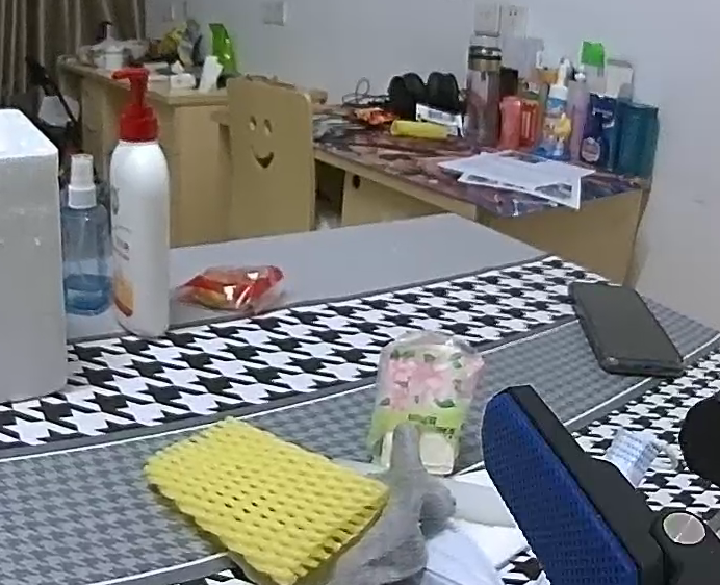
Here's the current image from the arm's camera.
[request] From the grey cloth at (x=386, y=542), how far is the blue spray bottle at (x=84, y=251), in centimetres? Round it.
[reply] Approx. 34 centimetres
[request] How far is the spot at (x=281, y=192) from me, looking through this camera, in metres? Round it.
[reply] Approx. 1.33 metres
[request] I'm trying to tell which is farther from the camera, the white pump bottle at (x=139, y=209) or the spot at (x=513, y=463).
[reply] The white pump bottle at (x=139, y=209)
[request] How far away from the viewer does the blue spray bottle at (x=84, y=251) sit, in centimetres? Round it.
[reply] Approx. 46 centimetres
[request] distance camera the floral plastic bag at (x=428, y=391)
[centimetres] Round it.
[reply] Approx. 34 centimetres
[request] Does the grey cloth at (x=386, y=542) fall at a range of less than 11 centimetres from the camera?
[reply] No
